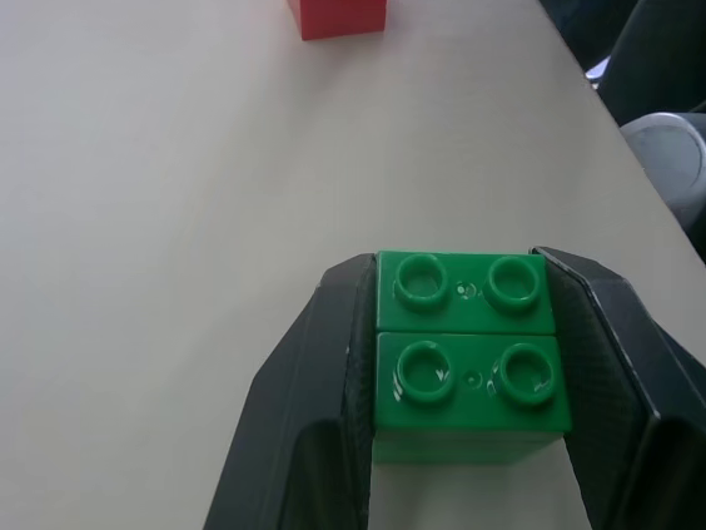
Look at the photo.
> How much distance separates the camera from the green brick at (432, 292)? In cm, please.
9.1 centimetres
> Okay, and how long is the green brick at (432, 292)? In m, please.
0.031 metres
